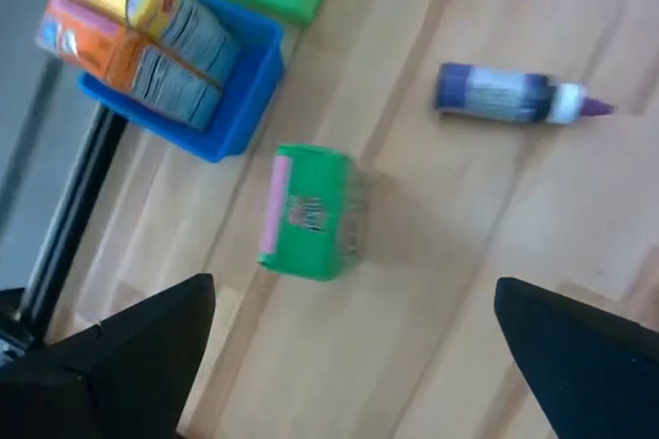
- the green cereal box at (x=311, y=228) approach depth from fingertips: 107 millimeters
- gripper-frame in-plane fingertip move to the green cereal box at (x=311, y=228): 15 millimeters left and 22 millimeters down
